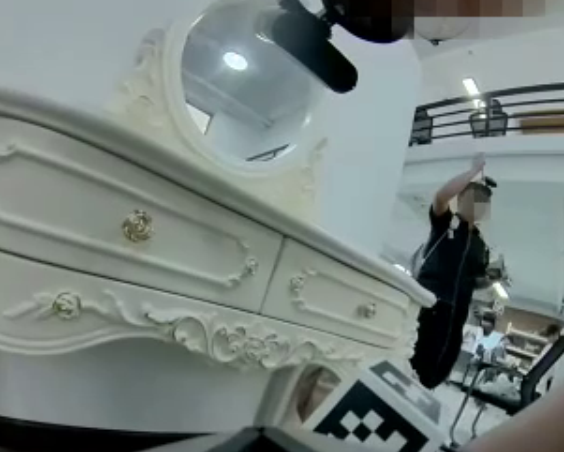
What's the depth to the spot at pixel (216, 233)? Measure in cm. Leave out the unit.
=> 34.0
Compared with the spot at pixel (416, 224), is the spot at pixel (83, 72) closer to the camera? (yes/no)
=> yes
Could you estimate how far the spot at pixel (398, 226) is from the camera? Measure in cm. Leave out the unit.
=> 458.6
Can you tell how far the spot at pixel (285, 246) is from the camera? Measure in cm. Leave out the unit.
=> 40.9
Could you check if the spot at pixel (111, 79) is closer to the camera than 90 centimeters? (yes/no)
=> yes
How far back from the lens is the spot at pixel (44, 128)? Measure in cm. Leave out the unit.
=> 21.2
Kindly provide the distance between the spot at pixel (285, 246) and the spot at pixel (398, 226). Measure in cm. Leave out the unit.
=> 459.1
